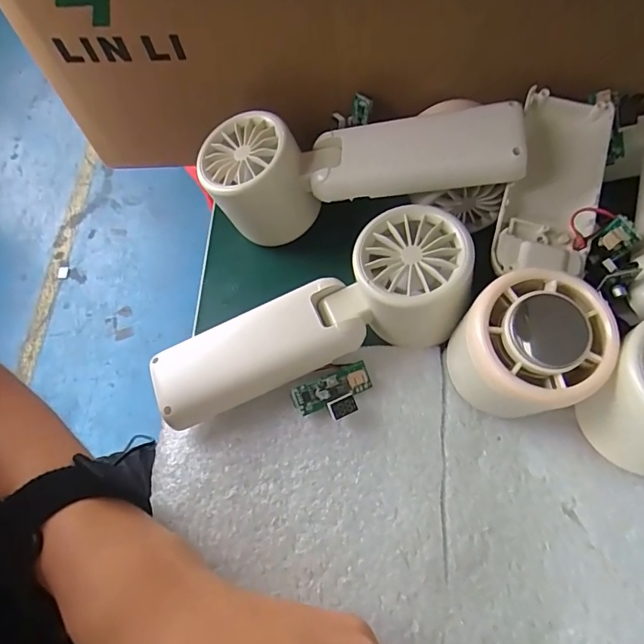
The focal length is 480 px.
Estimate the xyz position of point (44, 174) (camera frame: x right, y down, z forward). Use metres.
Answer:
(-0.772, -0.410, 1.339)

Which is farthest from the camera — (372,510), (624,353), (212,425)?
(212,425)

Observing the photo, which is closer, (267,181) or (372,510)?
(372,510)

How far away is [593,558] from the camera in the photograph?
0.20 meters

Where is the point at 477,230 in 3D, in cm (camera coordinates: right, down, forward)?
(9.1, -5.4, 28.1)

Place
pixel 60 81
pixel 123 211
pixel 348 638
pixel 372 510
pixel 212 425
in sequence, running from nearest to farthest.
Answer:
pixel 348 638 → pixel 372 510 → pixel 212 425 → pixel 60 81 → pixel 123 211

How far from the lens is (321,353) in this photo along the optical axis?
229mm

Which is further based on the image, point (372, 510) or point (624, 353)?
point (372, 510)

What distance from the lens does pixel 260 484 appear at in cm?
22.6

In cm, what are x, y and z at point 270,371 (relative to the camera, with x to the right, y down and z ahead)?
(-2.5, 2.4, 23.0)

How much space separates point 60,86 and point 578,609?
0.36 metres

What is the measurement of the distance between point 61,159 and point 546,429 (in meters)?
1.47

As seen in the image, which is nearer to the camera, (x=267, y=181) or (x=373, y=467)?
(x=373, y=467)

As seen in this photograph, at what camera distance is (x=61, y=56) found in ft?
0.83

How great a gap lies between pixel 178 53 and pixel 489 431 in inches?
9.61

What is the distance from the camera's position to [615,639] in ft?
0.61

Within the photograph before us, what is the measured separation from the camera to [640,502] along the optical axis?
0.676 feet

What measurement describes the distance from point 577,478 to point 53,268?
127.1cm

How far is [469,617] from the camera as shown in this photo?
0.20 meters

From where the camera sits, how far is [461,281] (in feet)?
0.70

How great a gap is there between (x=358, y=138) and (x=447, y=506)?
0.609 ft

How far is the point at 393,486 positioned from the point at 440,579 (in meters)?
0.04

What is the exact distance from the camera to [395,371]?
24.4 cm
